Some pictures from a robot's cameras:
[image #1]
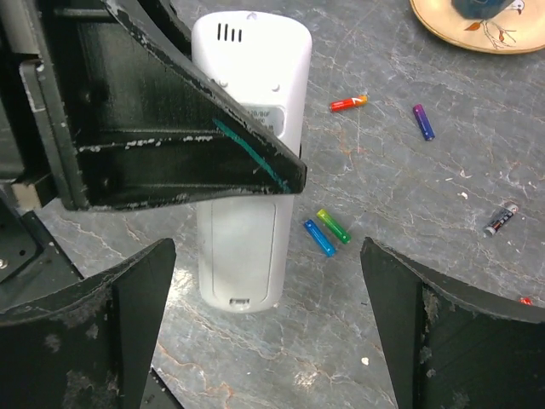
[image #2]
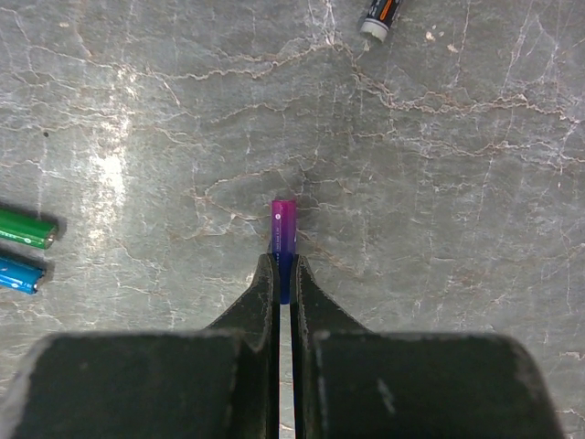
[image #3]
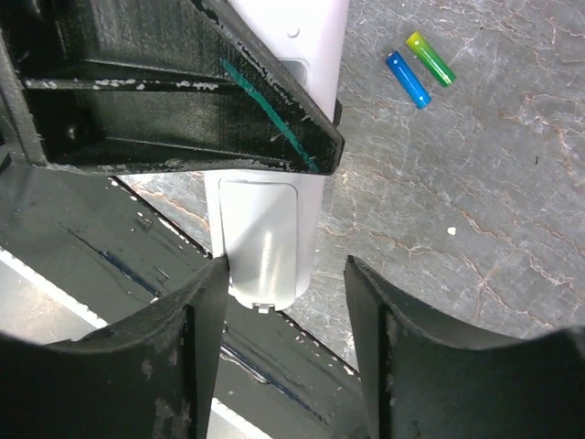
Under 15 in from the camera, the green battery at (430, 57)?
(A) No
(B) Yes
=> (B)
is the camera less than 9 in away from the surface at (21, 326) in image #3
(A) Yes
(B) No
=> (B)
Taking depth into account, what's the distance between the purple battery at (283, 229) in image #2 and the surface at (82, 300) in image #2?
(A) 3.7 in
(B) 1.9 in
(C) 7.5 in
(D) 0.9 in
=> (A)
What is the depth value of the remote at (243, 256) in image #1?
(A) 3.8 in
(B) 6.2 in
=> (B)
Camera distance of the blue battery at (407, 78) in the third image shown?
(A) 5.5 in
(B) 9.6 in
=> (B)
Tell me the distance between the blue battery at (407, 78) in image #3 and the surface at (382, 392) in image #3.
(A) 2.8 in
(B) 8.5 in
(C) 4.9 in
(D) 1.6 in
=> (B)
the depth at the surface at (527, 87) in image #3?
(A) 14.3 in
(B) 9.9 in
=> (B)
